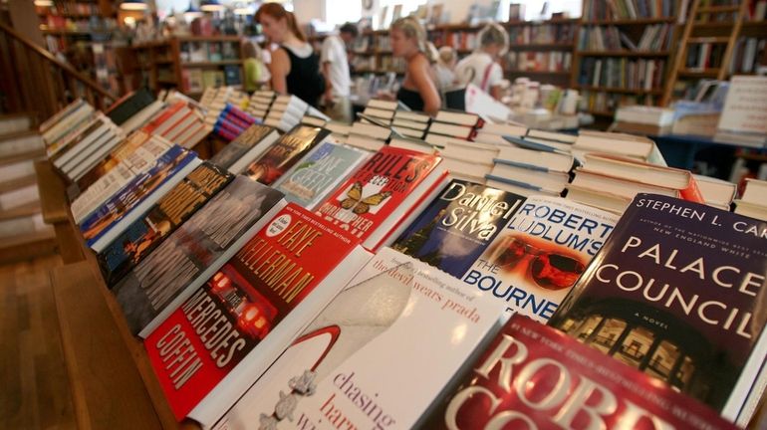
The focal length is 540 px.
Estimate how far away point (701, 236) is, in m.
0.843
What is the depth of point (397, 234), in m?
1.064
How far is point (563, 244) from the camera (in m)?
0.948
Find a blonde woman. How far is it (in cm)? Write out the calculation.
Pixel: (291, 55)
Endpoints: (268, 3), (315, 107)
Size in the image = sqrt((315 - 268)**2 + (107 - 3)**2) = 114 px
True size ~ 62.8 cm
Distance from the camera = focal length * true size / size in the image = 540 * 62.8 / 114 = 297.5 cm
